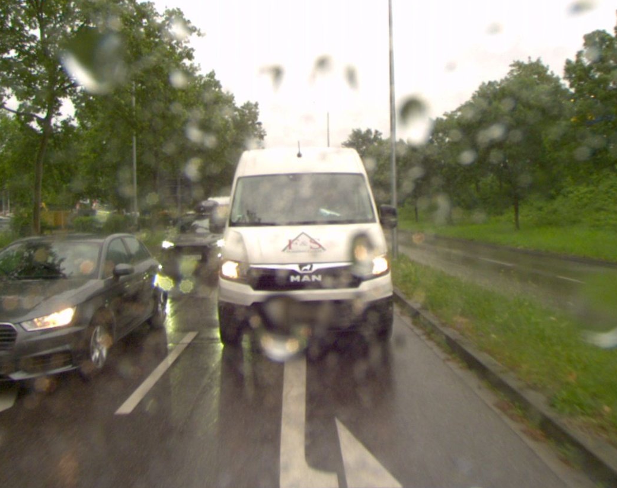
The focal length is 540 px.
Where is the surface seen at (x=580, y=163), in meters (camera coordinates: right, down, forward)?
(10.76, -3.23, 21.58)

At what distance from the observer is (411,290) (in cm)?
974

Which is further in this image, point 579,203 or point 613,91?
point 579,203

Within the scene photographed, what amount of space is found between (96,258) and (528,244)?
21.8 meters

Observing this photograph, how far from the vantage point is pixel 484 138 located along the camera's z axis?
32.2 metres

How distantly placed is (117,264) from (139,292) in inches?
19.1

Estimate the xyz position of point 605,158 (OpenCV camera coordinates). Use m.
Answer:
(10.12, -2.97, 18.64)

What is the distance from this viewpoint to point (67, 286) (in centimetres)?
584

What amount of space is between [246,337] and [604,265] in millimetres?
15406

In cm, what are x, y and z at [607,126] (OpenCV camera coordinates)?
(1114, -441, 2031)

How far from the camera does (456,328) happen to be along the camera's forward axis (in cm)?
682

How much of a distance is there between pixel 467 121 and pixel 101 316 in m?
31.5

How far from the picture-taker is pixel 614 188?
36125 mm

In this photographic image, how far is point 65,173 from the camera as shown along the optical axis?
70.5 ft

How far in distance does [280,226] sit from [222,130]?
2685 cm

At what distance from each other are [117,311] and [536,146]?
3094cm

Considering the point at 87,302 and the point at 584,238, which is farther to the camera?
the point at 584,238

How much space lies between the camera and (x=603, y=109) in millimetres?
18903

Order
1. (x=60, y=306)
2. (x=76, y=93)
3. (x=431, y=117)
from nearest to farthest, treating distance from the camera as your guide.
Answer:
(x=60, y=306)
(x=76, y=93)
(x=431, y=117)

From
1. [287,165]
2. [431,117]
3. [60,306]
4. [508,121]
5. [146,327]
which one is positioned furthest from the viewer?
[431,117]

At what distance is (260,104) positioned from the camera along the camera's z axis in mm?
58737

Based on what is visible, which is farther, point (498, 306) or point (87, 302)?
point (498, 306)

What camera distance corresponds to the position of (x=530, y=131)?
32.0m
